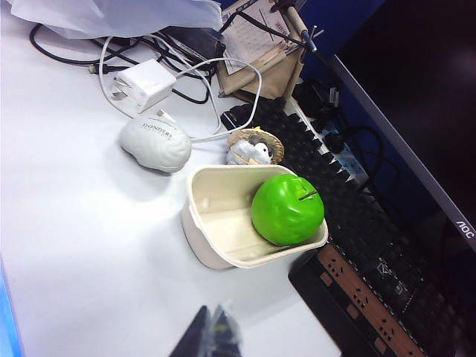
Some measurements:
The real-world width of the green apple located at (x=286, y=206) is close to 7.9 cm.
The depth of the cream rectangular paper bowl located at (x=224, y=238) is 36.9 cm.
